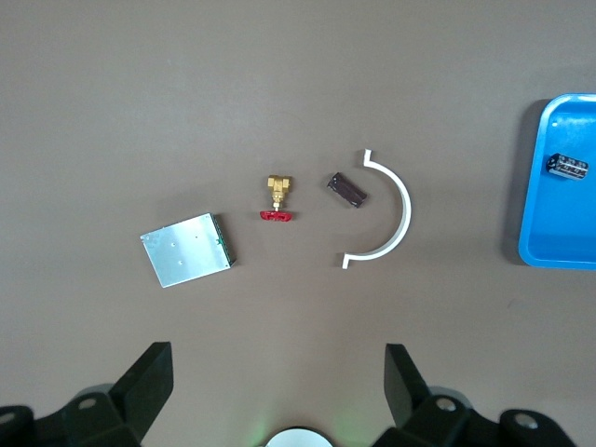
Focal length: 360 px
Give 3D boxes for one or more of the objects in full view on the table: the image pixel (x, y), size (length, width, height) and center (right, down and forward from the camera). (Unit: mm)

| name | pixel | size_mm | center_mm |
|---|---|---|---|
| white curved handle | [405, 222] | [193, 92, 26] | [134, -17, 590] |

